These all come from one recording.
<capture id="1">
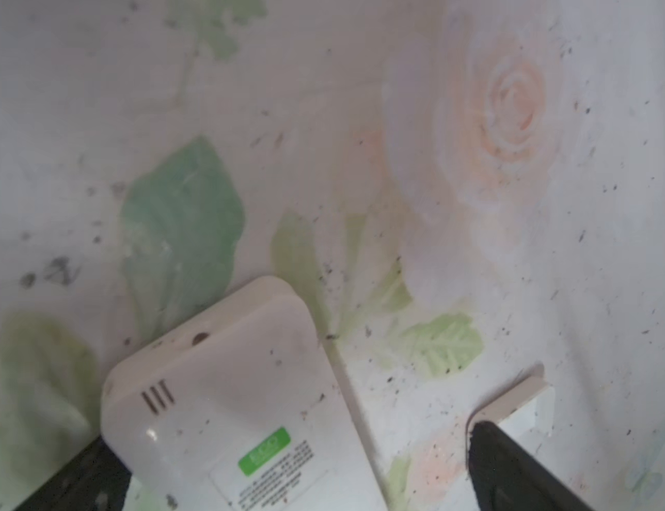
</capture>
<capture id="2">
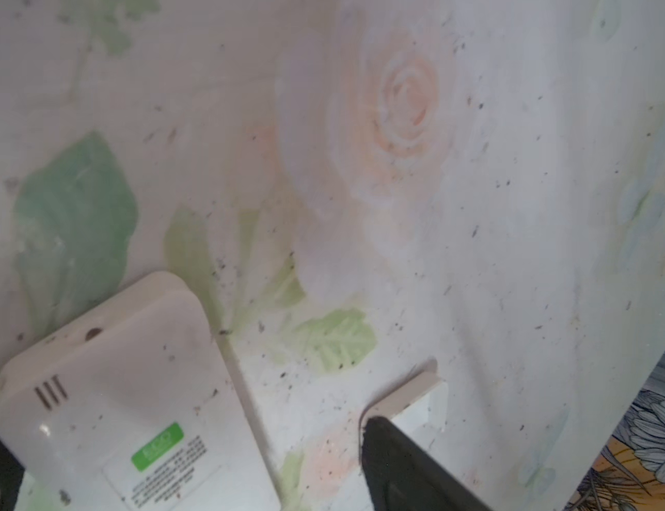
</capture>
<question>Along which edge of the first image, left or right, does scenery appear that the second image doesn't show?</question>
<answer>left</answer>
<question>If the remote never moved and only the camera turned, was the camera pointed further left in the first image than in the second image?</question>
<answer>yes</answer>
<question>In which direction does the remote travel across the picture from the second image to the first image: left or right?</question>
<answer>right</answer>
